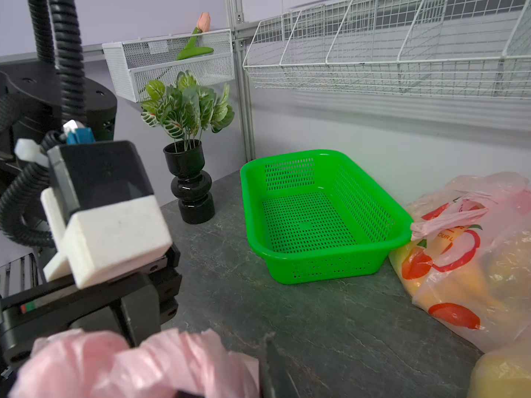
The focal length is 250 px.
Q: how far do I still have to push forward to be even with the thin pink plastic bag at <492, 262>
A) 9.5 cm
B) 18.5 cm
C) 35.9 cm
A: B)
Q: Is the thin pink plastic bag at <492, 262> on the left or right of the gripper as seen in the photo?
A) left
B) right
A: B)
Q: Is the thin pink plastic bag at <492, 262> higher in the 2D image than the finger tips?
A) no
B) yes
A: B)
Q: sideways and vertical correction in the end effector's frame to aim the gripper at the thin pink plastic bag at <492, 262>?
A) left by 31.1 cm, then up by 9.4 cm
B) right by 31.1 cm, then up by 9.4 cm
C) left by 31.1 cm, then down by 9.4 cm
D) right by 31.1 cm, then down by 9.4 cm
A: D)
